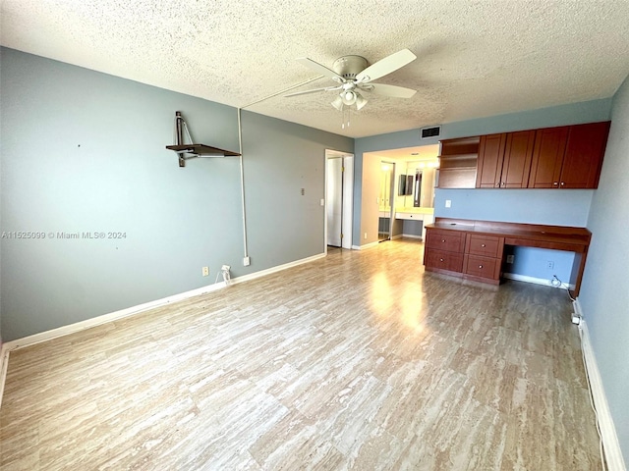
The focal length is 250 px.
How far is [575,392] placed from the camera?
1718mm

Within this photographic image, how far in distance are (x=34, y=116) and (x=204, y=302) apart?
7.78ft

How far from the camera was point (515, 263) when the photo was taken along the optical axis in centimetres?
396

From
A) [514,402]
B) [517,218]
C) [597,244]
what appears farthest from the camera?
[517,218]

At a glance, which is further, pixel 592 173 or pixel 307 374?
pixel 592 173

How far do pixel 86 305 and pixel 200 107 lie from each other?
259 cm

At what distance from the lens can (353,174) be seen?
5.77 meters

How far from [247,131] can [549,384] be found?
421cm

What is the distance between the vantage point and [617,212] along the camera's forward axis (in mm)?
2039

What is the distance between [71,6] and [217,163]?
74.3 inches

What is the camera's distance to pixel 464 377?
6.12 ft

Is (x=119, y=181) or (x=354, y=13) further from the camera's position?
(x=119, y=181)

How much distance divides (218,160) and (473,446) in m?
3.72

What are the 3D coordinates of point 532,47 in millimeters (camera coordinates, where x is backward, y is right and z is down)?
(-1997, 1749, -1512)

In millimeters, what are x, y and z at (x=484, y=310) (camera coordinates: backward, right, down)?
(-2918, 1990, 882)

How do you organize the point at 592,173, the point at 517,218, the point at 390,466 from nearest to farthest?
the point at 390,466 < the point at 592,173 < the point at 517,218

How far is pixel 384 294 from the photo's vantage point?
11.1 ft

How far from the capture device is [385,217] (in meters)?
7.25

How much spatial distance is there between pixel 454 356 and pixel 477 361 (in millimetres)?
164

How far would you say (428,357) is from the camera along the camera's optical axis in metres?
2.09

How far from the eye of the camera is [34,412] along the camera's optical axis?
1577 mm

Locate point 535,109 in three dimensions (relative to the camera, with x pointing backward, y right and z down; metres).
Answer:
(-3.51, 3.11, -1.78)
